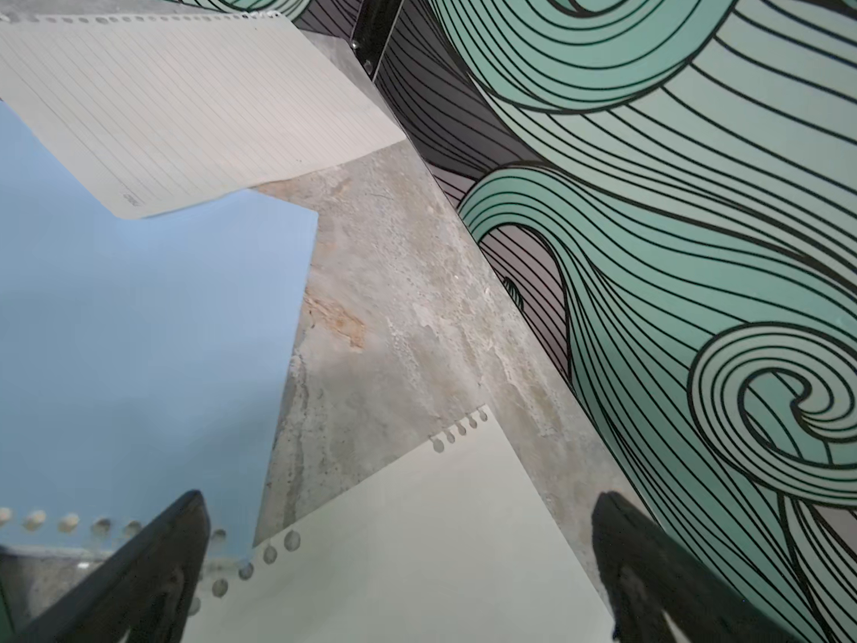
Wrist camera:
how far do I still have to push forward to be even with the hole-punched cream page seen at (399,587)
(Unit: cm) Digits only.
3.7
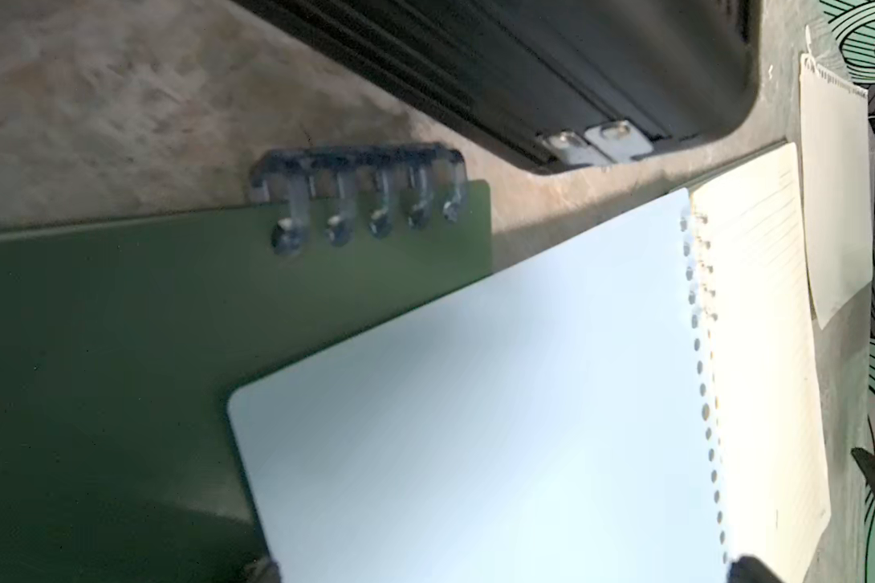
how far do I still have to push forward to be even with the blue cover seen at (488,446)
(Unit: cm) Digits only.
3.8
